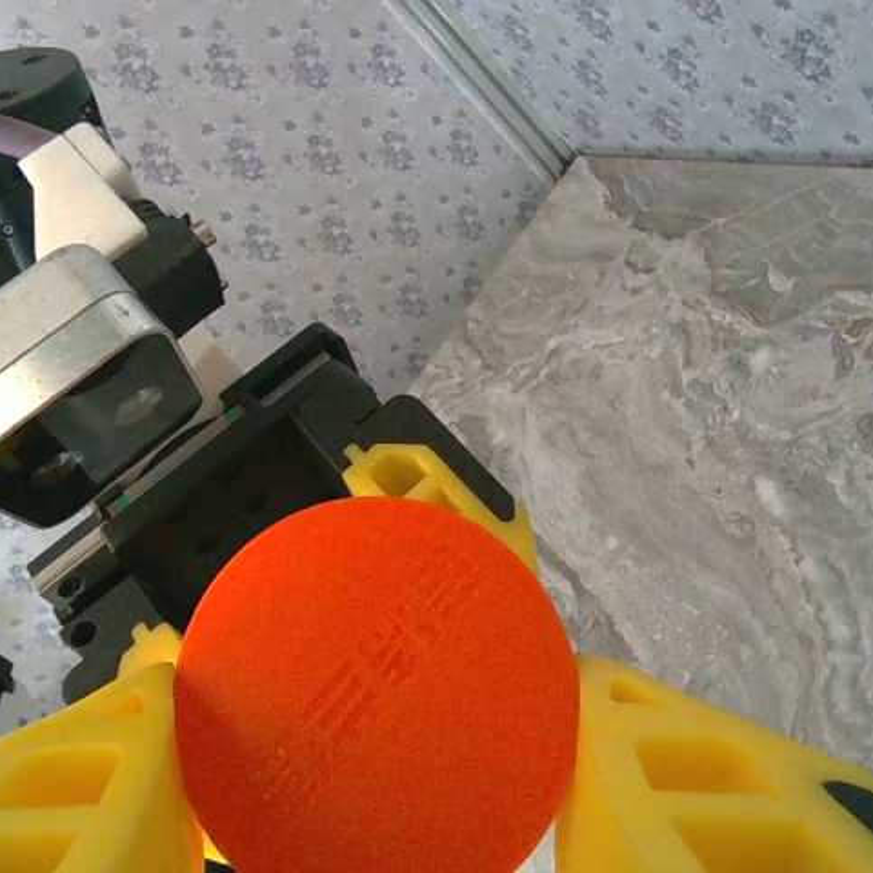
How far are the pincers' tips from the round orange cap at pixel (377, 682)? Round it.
2 cm
